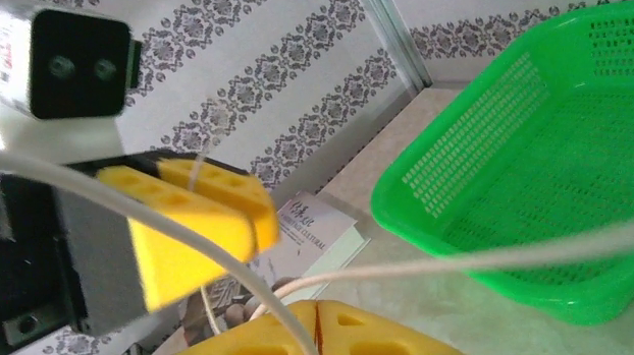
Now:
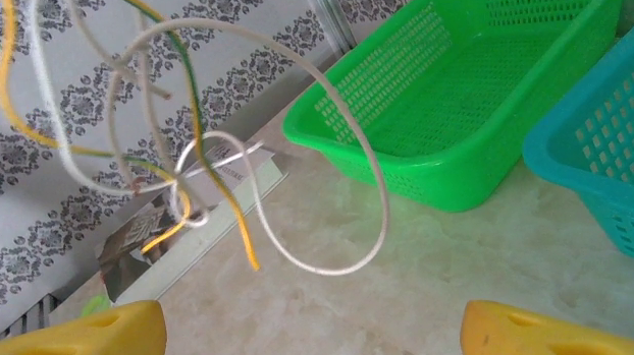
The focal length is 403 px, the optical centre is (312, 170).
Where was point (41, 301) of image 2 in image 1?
[128, 350]
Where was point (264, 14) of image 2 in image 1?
[335, 57]
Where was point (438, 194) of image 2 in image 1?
[561, 312]
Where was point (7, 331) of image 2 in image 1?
out of view
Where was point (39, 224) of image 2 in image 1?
hidden
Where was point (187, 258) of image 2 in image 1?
hidden
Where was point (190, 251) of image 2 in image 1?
hidden
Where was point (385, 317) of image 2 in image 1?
out of view
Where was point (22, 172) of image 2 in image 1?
hidden
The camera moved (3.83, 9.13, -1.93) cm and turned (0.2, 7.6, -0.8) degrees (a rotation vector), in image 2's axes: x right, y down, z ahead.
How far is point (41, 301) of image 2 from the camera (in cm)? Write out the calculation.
Same point in image 1: (128, 350)
Lens distortion: small
Without the rotation = (128, 350) rotated by (-0.2, -7.6, 0.8) degrees = (56, 362)
Parallax in y = 362 - 301 = 61 px
Pixels from centre = 362 - 170 = 192 px
Depth = (focal length * move down - pixels from centre * move ahead) / parallax = (403 * 9.13 - 192 * (-1.93)) / 61 = (3679.39 - (-370.56)) / 61 = 4049.95 / 61 = 66.4 cm
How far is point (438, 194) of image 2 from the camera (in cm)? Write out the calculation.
Same point in image 1: (561, 312)
Lens distortion: small
Without the rotation = (561, 312) rotated by (-0.2, -7.6, 0.8) degrees = (491, 307)
Parallax in y = 307 - 194 = 113 px
Pixels from centre = 307 - 170 = 137 px
Depth = (focal length * move down - pixels from centre * move ahead) / parallax = (403 * 9.13 - 137 * (-1.93)) / 113 = (3679.39 - (-264.41)) / 113 = 3943.8 / 113 = 34.9 cm
